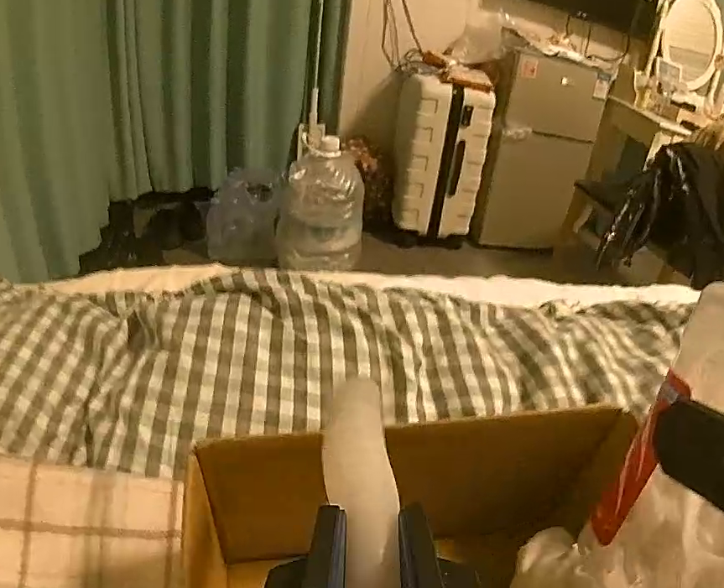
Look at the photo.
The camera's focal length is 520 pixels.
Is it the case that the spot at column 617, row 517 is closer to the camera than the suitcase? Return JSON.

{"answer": true}

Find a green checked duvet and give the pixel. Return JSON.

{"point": [220, 346]}

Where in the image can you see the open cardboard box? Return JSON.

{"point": [471, 464]}

